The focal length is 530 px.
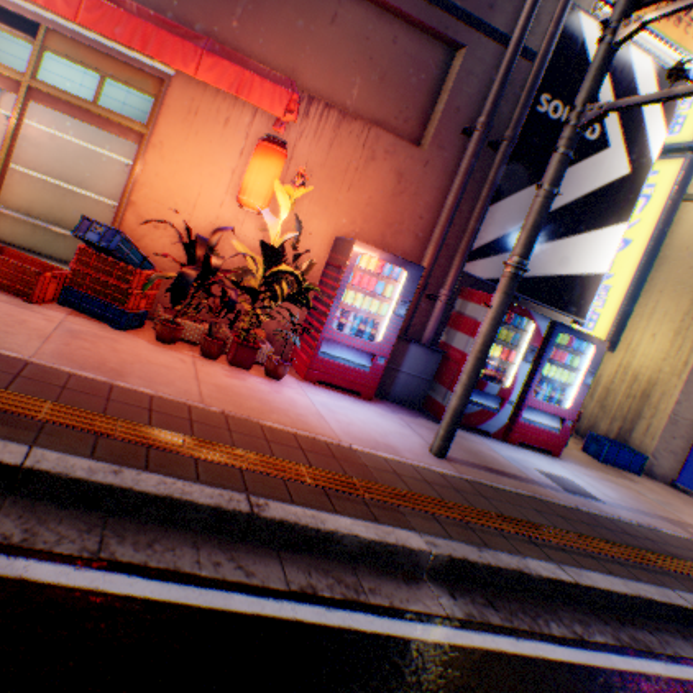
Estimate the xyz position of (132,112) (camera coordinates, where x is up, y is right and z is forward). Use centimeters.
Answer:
(386, -354, 812)

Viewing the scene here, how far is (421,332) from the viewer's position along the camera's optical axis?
8.70 meters

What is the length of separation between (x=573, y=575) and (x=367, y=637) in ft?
7.57

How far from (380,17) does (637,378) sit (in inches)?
351

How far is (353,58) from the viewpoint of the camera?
7.45 metres

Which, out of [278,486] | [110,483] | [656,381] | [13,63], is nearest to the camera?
[110,483]

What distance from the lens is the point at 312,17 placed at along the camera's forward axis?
7113 millimetres

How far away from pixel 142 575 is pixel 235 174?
564 centimetres

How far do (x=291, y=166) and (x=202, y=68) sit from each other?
1.91 metres

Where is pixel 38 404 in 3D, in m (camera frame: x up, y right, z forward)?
(-0.40, -2.15, 3.53)

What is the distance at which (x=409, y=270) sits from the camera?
735 cm

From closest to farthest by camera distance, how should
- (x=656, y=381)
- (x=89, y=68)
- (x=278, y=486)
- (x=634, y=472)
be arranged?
(x=278, y=486)
(x=89, y=68)
(x=634, y=472)
(x=656, y=381)

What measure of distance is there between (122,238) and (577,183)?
7.10m

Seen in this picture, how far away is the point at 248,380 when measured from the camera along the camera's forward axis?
6298 mm

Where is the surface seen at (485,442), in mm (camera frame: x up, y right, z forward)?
(-1396, 2026, 8172)

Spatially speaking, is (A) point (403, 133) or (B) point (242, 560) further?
(A) point (403, 133)

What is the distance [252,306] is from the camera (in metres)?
6.44

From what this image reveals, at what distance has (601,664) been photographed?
388 cm

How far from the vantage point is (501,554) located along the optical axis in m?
4.40

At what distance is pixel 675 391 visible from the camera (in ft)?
35.9

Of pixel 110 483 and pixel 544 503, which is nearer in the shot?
pixel 110 483

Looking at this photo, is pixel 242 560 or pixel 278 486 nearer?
pixel 242 560

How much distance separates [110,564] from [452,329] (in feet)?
22.0
